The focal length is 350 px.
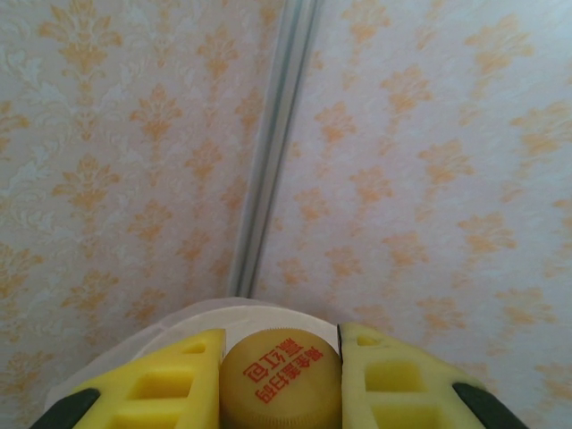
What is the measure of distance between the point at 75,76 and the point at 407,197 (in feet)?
1.196

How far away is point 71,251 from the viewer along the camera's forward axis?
1.059 feet

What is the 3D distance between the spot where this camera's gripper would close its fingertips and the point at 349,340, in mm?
20

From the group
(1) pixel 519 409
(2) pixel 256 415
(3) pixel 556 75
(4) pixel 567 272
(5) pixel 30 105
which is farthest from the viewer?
(1) pixel 519 409

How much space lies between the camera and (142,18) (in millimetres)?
285

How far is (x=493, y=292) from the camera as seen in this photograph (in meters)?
0.409

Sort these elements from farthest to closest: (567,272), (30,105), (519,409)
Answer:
(519,409) → (567,272) → (30,105)

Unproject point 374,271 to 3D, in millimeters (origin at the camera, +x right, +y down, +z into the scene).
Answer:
(130, 78, 488)

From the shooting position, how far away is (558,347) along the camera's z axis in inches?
15.23

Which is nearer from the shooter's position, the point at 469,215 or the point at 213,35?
the point at 213,35

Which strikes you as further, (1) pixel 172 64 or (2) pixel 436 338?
(2) pixel 436 338

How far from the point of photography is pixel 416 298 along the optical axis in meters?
0.465

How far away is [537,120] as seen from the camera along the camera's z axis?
1.123 ft

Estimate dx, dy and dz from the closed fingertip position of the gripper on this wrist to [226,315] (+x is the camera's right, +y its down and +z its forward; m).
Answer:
(-0.058, 0.069, 0.268)

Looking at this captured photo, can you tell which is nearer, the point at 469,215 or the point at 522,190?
the point at 522,190

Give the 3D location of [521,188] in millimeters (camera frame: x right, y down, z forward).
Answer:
(252, -29, 365)

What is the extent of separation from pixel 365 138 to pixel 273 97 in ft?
0.429

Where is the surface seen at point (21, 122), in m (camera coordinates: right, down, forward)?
(-0.184, -0.065, 0.246)

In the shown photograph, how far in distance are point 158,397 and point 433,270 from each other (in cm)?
43.1

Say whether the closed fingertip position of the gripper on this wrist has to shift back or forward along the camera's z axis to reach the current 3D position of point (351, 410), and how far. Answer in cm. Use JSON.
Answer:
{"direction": "back", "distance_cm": 3.8}

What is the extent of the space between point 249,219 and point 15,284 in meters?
0.311

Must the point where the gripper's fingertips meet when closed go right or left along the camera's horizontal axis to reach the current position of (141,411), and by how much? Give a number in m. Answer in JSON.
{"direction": "left", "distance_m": 0.025}

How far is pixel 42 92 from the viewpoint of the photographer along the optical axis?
0.249m

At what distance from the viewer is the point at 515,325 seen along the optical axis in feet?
1.330

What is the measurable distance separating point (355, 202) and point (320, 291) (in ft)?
0.526

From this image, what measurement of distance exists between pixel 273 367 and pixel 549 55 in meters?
0.398

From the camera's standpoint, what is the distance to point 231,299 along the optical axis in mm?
366
